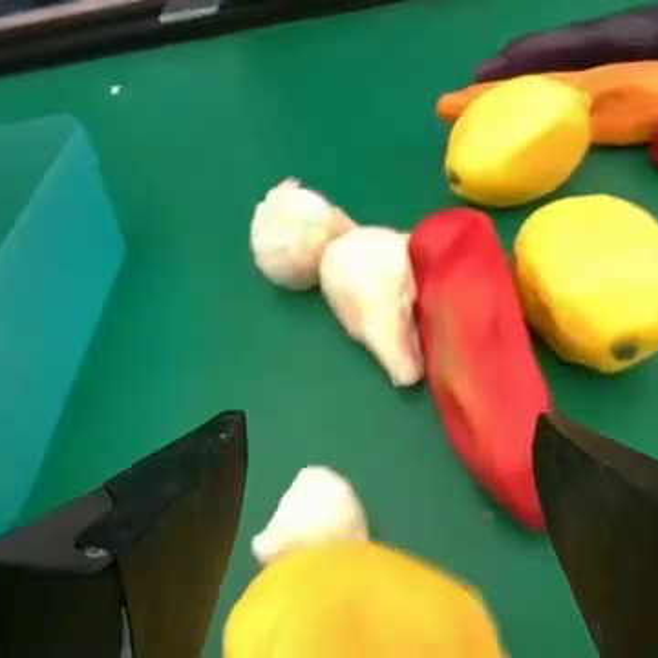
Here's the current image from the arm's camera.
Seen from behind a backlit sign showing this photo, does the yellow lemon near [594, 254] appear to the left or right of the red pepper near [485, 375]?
Left.
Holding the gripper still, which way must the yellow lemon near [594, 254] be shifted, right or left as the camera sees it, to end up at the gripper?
Left.
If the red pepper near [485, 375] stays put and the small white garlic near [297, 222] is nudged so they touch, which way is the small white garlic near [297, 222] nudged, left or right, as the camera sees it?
Right.
